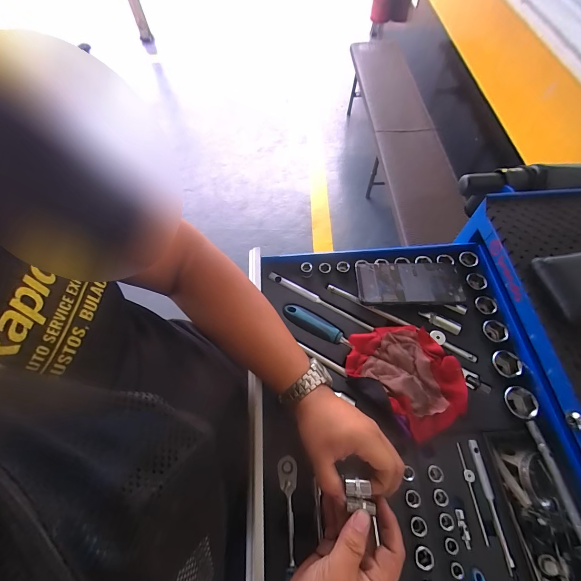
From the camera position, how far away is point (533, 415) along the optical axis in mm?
389

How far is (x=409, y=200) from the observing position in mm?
1332

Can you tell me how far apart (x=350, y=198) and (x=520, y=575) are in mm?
1701

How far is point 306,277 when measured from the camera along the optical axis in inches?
20.33

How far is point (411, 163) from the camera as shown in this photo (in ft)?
4.509

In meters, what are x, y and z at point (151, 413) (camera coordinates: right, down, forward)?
(-0.084, 0.074, 0.180)

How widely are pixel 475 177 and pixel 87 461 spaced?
655mm

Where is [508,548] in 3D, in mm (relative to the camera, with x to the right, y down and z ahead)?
(251, 297, 343)

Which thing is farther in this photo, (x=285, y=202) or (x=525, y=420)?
(x=285, y=202)

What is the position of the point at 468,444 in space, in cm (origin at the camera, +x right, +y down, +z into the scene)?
(23.2, 20.1, 39.0)

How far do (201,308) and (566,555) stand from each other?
1.656 ft

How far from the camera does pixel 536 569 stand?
1.105 feet

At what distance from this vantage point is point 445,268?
49.5 cm

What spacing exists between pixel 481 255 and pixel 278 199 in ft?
4.757

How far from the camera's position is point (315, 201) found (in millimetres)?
1882

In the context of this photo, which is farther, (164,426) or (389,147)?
(389,147)

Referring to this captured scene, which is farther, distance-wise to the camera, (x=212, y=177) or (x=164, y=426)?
(x=212, y=177)

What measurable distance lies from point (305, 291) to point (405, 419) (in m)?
0.241

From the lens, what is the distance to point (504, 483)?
0.367 metres

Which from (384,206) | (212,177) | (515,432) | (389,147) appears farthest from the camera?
(212,177)

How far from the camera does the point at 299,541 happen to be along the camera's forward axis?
34.9 cm

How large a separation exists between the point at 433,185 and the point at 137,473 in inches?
57.32

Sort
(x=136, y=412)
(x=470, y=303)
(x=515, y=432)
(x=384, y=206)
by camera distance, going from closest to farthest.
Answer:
1. (x=136, y=412)
2. (x=515, y=432)
3. (x=470, y=303)
4. (x=384, y=206)
